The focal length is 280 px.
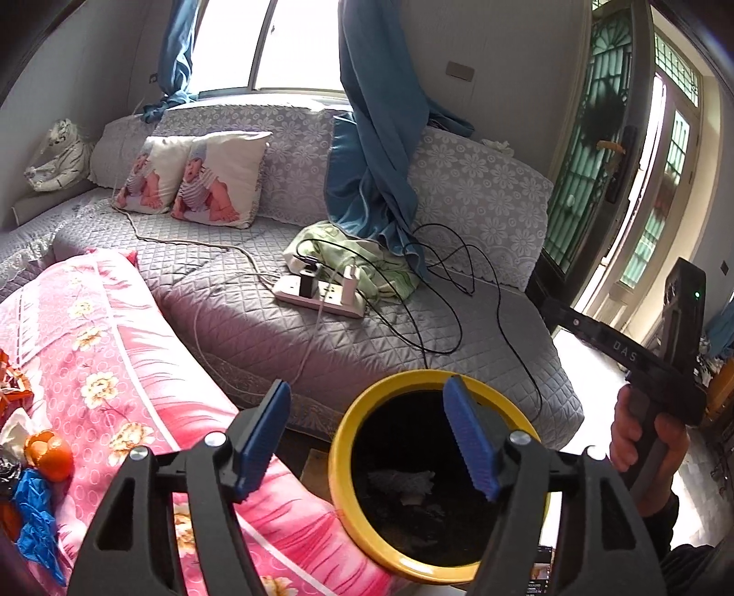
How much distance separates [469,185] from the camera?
2.832ft

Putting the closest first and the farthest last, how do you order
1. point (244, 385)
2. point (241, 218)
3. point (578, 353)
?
point (244, 385), point (241, 218), point (578, 353)

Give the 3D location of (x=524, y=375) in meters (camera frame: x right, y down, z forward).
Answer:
(0.347, 0.140, 0.547)

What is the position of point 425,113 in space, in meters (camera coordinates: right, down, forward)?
(0.208, -0.710, 0.812)

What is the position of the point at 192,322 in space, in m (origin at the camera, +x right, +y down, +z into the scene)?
(-0.381, 0.023, 0.530)

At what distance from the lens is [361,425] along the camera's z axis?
29.7 centimetres

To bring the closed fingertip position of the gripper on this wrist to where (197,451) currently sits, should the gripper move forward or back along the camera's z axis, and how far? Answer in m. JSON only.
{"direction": "back", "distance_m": 0.062}

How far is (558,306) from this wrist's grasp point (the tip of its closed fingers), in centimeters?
18.7

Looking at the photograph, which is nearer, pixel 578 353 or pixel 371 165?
pixel 371 165

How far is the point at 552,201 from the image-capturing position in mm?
1113

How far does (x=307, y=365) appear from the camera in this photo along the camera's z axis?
0.52 meters

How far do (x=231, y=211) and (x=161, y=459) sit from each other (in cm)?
97.8

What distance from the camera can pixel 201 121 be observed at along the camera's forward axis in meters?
0.94

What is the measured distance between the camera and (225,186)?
83.6cm

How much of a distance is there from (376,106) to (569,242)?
931mm

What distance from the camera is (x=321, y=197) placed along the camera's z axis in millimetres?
943

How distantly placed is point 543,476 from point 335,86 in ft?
5.71

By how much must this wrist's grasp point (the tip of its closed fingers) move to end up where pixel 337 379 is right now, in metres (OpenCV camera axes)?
(-0.055, 0.091, 0.380)

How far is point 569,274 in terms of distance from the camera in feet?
3.00

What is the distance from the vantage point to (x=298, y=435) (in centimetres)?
63.5

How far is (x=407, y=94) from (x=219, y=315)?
93.6cm

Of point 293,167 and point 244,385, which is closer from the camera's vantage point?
point 244,385

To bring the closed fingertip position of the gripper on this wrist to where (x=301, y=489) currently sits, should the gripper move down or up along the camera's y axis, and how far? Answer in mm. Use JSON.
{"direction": "down", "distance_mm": 134}

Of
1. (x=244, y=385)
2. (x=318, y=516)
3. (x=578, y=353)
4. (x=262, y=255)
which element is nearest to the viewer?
(x=318, y=516)

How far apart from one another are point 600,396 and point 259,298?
5.857 ft

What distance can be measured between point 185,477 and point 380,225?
78.4 cm

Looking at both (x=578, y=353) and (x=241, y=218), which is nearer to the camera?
(x=241, y=218)
